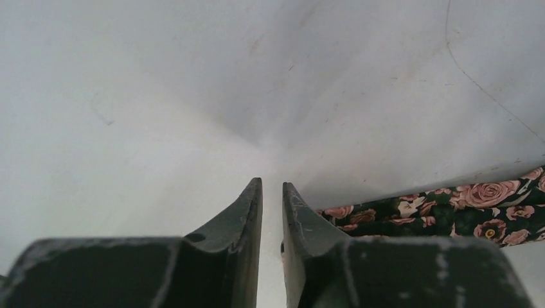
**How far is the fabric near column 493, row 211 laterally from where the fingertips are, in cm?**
Right 15.3 centimeters

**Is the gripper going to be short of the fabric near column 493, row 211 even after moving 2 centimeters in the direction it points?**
No

